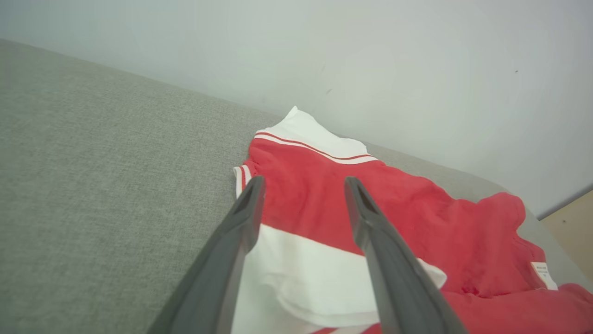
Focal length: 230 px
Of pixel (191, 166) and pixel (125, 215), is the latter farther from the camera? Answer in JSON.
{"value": false}

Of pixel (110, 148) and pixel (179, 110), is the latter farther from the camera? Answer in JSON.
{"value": true}

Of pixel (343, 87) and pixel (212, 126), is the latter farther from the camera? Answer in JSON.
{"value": false}

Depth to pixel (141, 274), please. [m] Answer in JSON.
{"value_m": 0.114}

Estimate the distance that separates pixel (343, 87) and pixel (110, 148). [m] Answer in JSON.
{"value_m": 0.406}

